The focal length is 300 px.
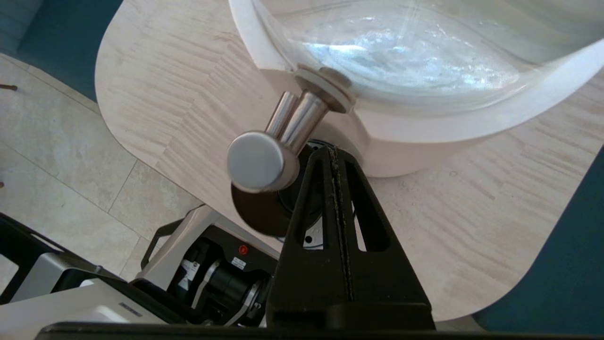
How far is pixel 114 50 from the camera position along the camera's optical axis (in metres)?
0.454

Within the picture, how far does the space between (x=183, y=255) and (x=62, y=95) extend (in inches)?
43.17

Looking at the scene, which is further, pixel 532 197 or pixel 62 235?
pixel 62 235

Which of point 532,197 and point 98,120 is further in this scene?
point 98,120

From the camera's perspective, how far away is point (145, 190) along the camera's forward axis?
4.312 feet

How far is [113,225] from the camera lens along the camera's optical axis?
1.328 metres

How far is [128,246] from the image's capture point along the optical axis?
130.5 cm

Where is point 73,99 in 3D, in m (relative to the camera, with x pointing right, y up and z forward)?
(-1.082, 0.336, 1.424)

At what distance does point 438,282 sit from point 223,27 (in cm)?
43.6

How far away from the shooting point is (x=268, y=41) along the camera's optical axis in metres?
0.155

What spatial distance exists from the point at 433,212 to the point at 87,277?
0.541 meters

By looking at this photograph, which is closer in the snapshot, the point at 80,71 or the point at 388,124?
the point at 388,124

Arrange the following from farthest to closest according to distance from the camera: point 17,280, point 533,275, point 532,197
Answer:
1. point 533,275
2. point 17,280
3. point 532,197

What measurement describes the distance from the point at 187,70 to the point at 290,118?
348 mm

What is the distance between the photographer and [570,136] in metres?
0.349

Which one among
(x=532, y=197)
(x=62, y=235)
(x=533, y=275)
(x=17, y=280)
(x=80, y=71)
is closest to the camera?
(x=532, y=197)

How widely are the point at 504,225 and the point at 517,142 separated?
9.8cm

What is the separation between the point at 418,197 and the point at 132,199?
51.44 inches

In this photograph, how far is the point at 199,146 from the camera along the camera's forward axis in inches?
16.42

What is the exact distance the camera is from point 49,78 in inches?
57.45

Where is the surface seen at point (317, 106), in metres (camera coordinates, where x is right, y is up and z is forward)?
(0.007, 0.030, 0.144)

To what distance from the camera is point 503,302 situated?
61.7cm

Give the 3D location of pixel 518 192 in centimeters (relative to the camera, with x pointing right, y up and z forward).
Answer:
(25.3, -2.6, 35.2)
